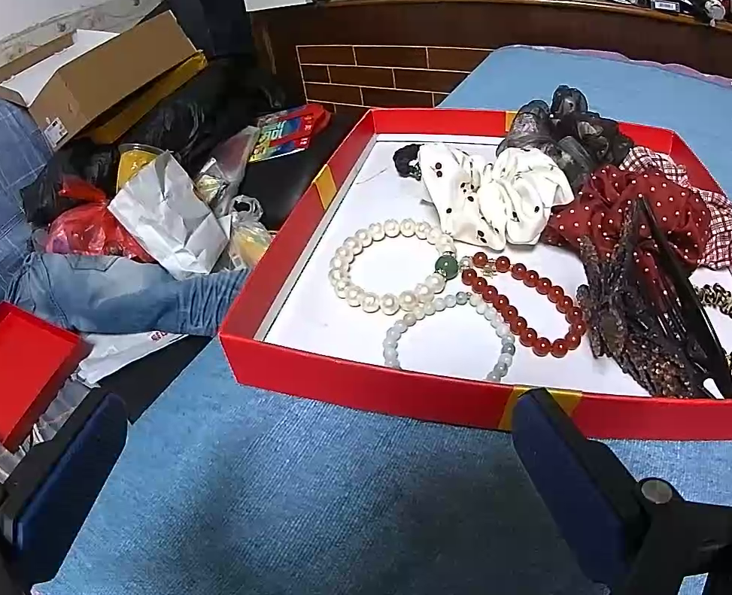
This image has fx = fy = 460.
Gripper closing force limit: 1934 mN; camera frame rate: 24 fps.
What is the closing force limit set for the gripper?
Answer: 1934 mN
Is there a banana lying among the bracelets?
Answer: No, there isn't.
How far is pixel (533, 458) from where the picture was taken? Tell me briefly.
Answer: Around 0.103 metres.
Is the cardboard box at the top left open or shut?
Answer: Open
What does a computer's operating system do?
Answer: It manages the computer's hardware and lets other programs run.
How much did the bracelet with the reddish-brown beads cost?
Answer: The photo can't show what that bracelet cost.
